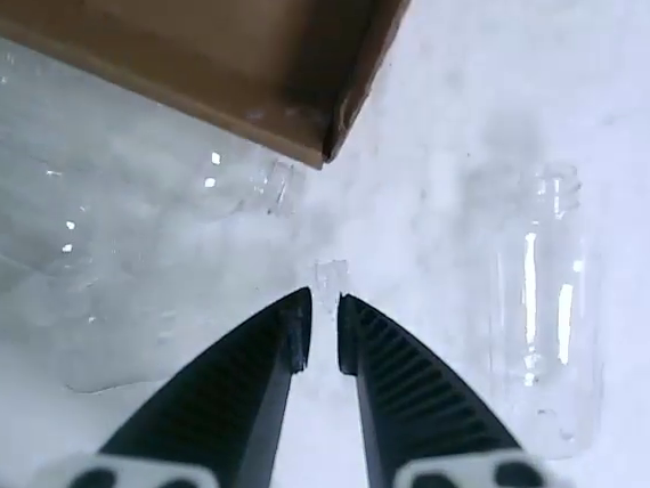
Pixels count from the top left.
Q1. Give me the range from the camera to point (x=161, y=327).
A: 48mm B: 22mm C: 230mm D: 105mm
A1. C: 230mm

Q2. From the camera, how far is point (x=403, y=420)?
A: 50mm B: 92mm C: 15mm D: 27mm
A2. B: 92mm

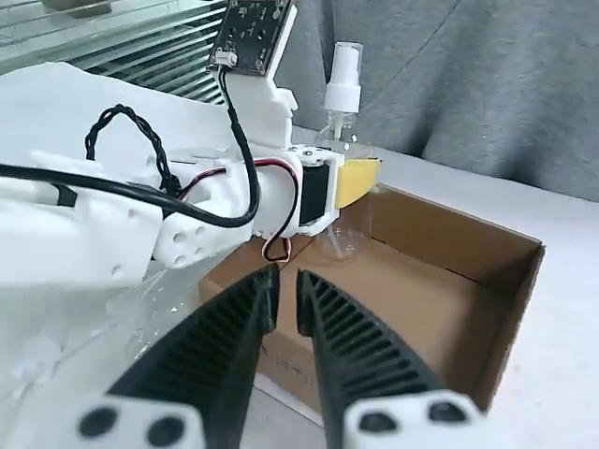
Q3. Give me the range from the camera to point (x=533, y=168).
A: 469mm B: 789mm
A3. A: 469mm

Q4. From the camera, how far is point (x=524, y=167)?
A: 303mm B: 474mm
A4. B: 474mm

